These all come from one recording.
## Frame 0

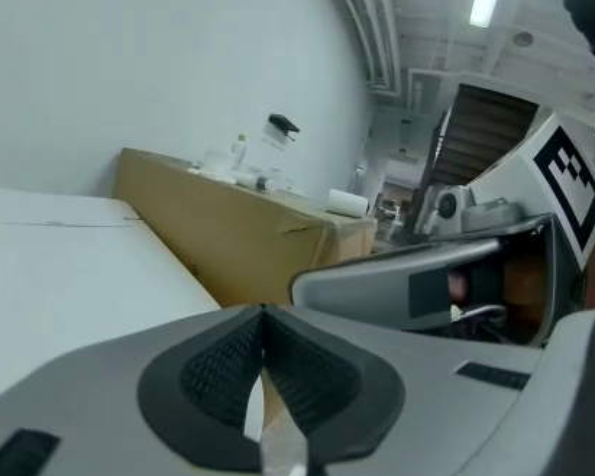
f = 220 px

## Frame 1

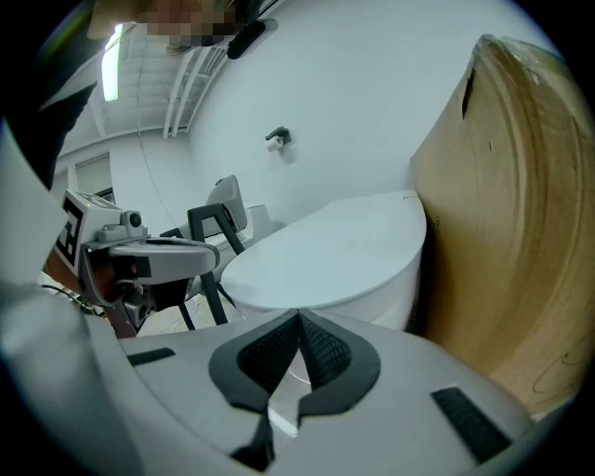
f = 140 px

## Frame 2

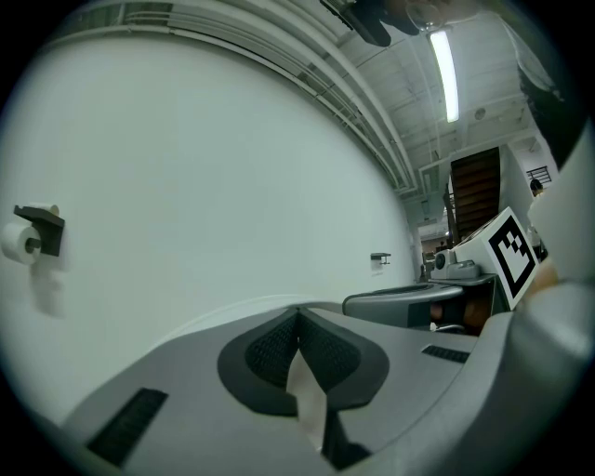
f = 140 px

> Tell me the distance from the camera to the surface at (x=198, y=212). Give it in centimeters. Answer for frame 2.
Approx. 35.8 cm
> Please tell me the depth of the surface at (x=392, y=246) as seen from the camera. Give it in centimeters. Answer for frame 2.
Approx. 159.7 cm
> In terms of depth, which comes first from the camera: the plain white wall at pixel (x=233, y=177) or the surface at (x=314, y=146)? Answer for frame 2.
The plain white wall at pixel (x=233, y=177)
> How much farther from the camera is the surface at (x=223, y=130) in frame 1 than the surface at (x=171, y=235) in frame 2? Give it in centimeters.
101.4 cm
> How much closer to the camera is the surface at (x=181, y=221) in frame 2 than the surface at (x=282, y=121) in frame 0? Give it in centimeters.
95.5 cm
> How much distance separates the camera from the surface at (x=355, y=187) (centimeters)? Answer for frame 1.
Approx. 80.6 cm
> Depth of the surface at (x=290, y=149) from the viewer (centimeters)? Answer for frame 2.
Approx. 67.8 cm
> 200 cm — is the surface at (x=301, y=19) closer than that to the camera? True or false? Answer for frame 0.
True
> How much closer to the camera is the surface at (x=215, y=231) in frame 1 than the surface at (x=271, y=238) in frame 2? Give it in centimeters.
9.2 cm
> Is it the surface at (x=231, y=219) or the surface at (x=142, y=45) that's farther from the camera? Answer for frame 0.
The surface at (x=142, y=45)
